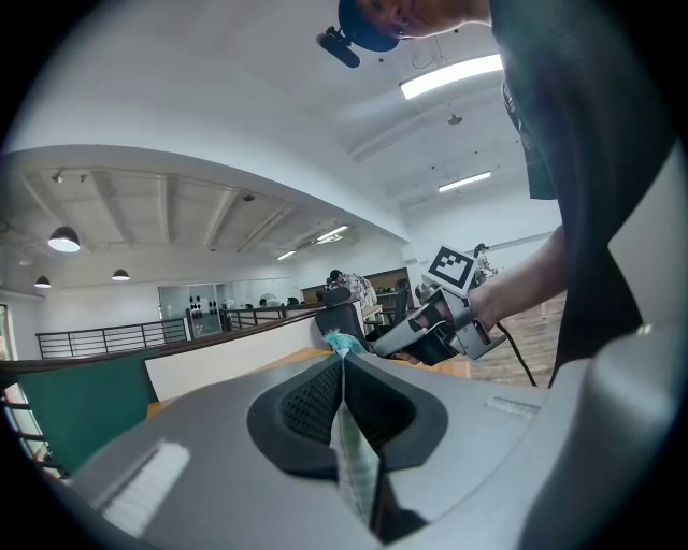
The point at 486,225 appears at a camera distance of 3.28 meters.
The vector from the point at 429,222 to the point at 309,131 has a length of 3.77 meters.
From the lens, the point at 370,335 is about 2.10 meters away.
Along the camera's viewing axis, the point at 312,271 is 6.10 meters out.
